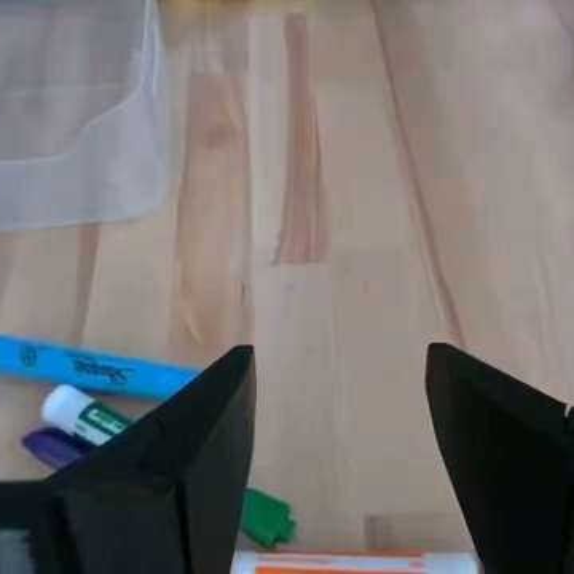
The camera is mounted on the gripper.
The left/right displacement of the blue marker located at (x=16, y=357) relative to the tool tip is 0.14 m left.
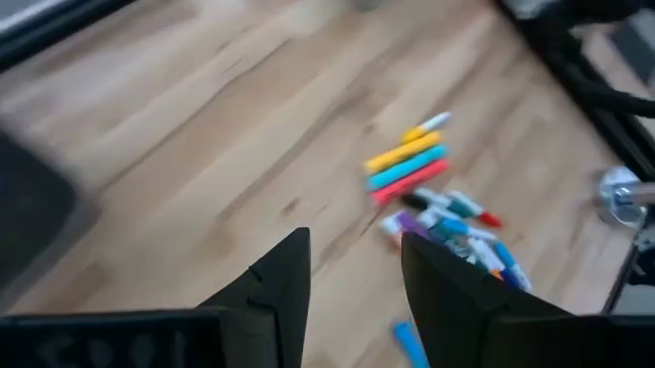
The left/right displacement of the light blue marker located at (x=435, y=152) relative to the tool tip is 0.12 m right.
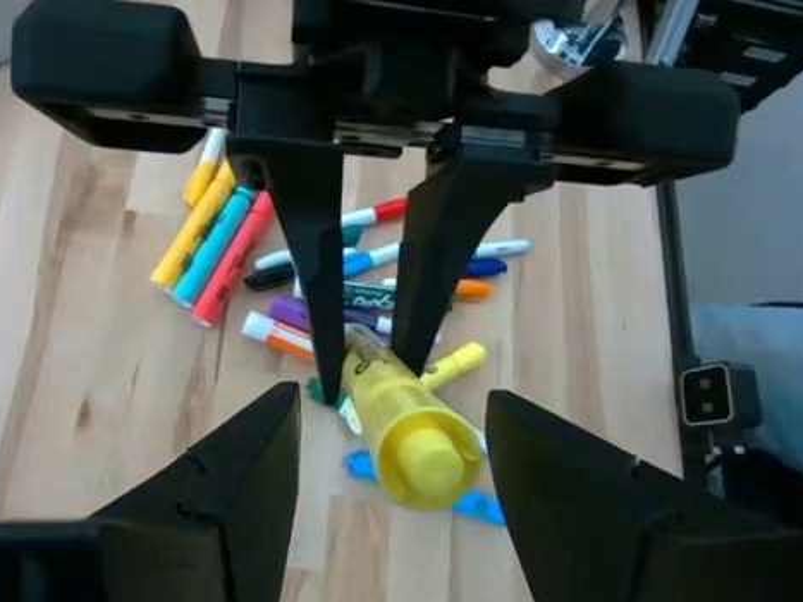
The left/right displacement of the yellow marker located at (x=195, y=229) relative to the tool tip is 0.12 m left.
